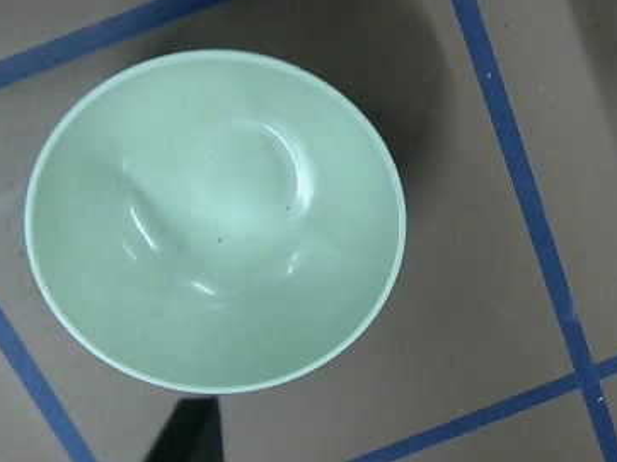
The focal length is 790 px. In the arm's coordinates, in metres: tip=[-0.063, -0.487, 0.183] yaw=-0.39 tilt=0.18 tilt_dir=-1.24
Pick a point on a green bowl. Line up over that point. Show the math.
Green bowl: pixel (215, 220)
Spot straight below the gripper: (387, 192)
Offset right in the image ≈ -0.069 m
Offset up in the image ≈ -0.025 m
Image right, in the arm's axes = (cos(yaw), sin(yaw)) = (cos(-0.39), sin(-0.39)) = (0.925, -0.380)
Image up, in the arm's axes = (-sin(yaw), cos(yaw)) = (0.380, 0.925)
Move = offset right × image right + offset up × image up = -0.069 × (0.925, -0.380) + (-0.025) × (0.380, 0.925) = (-0.073, 0.003) m
New position = tip + move = (-0.063, -0.487) + (-0.073, 0.003) = (-0.136, -0.484) m
Length of the move = √((-0.073)² + 0.003²) = 0.073 m
Lined up before the move (within 0.02 m)? 0.073 ≥ 0.02, so no
